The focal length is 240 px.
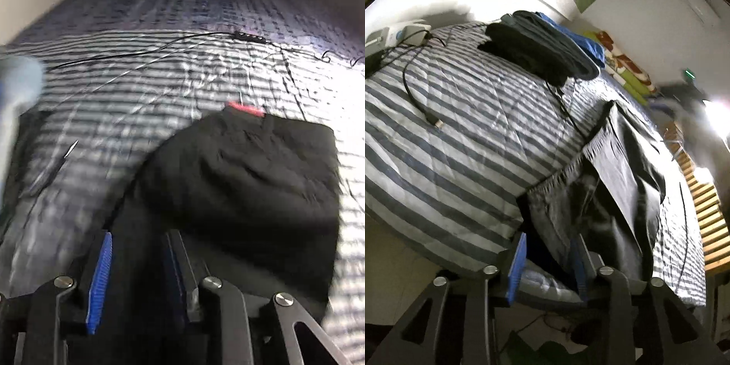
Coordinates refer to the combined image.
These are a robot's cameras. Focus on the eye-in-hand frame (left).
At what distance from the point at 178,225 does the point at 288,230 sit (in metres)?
0.111

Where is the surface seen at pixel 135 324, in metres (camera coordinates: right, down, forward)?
(-0.036, 0.127, 0.182)

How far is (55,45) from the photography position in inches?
18.23

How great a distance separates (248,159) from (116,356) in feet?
0.797

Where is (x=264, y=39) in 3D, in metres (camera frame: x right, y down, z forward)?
(0.204, -0.319, 0.457)

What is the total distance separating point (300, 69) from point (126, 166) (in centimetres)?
39.2

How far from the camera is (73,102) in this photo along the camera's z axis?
0.356m

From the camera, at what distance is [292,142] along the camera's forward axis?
0.926 ft

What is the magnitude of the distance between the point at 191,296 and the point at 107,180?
238 mm

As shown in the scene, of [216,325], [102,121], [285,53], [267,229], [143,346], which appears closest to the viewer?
[216,325]

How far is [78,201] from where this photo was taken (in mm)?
272

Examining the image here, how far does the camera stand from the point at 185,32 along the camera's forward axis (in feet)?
1.541

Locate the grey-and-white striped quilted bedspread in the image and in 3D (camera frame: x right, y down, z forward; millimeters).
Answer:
(214, 81), at (59, -170, 382)

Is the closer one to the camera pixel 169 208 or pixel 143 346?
pixel 143 346

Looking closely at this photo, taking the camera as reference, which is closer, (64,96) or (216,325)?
(216,325)

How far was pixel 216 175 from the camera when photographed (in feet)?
0.811

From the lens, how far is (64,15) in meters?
0.563

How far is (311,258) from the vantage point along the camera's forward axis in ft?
0.683
